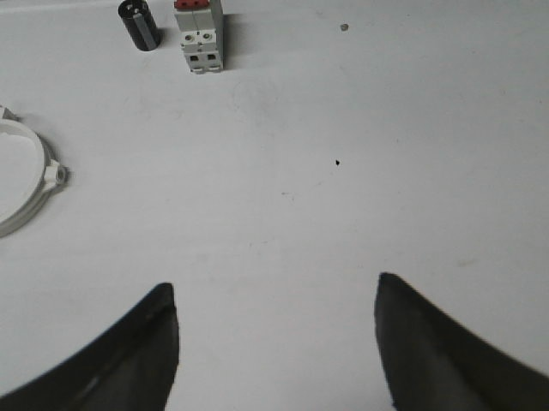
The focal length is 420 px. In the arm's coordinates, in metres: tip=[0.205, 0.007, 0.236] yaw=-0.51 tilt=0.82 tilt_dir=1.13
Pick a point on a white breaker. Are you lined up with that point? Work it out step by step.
White breaker: pixel (199, 17)
Spot straight below the gripper: (306, 372)
Gap right in the picture ≈ -0.084 m
Gap up in the picture ≈ 0.308 m
Picture right, in the arm's axes = (cos(yaw), sin(yaw)) = (cos(-0.51), sin(-0.51)) = (0.873, -0.488)
Picture up, in the arm's axes = (-sin(yaw), cos(yaw)) = (0.488, 0.873)
Move = gap right × picture right + gap up × picture up = -0.084 × (0.873, -0.488) + 0.308 × (0.488, 0.873) = (0.077, 0.310) m
Target = tip + move = (0.205, 0.007) + (0.077, 0.310) = (0.282, 0.317) m
Length of the move = √(0.077² + 0.310²) = 0.319 m
Lined up (within 0.02 m)? 0.319 ≥ 0.02, so no
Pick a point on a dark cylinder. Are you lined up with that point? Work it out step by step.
Dark cylinder: pixel (138, 20)
Spot straight below the gripper: (306, 372)
Gap right in the picture ≈ -0.152 m
Gap up in the picture ≈ 0.330 m
Picture right, in the arm's axes = (cos(yaw), sin(yaw)) = (cos(-0.51), sin(-0.51)) = (0.873, -0.488)
Picture up, in the arm's axes = (-sin(yaw), cos(yaw)) = (0.488, 0.873)
Move = gap right × picture right + gap up × picture up = -0.152 × (0.873, -0.488) + 0.330 × (0.488, 0.873) = (0.028, 0.362) m
Target = tip + move = (0.205, 0.007) + (0.028, 0.362) = (0.233, 0.369) m
Length of the move = √(0.028² + 0.362²) = 0.363 m
Lined up (within 0.02 m)? 0.363 ≥ 0.02, so no
